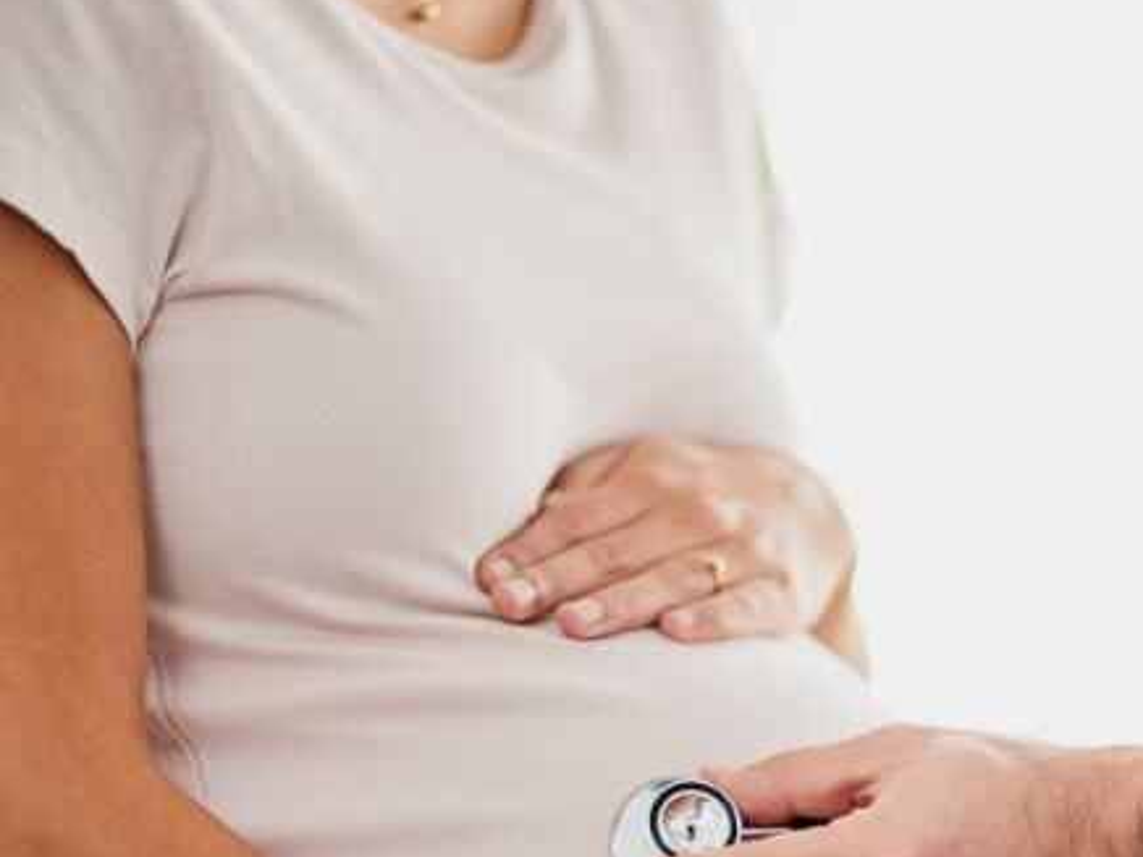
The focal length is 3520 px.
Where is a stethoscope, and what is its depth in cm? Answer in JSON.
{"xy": [677, 826], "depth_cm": 116.9}
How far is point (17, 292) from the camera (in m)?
1.075
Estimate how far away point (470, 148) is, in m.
1.274
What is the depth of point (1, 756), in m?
1.072
